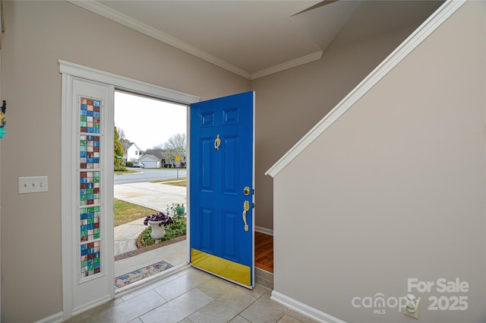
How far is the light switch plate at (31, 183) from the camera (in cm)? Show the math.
Edge pixels: (17, 185), (48, 184)
Physical size ≈ 23.0 cm
Size in pixels = √((48 − 17)² + (185 − 184)²) = 31 px
Focal length ≈ 210 px
Depth = focal length × physical size / size in pixels = 210 × 23.0 / 31 = 155.8 cm
